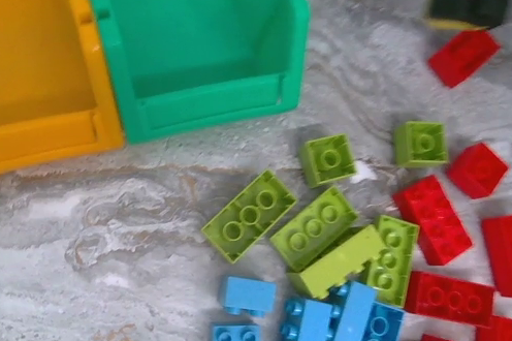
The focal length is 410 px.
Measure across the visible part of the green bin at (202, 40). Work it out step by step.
True size: about 12.2 cm
Opposite edges: (106, 56), (309, 13)
Apparent size = sqrt((309 - 106)^2 + (56 - 13)^2) = 208 px
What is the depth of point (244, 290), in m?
0.259
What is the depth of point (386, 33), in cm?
33.8
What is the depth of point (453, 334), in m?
0.318
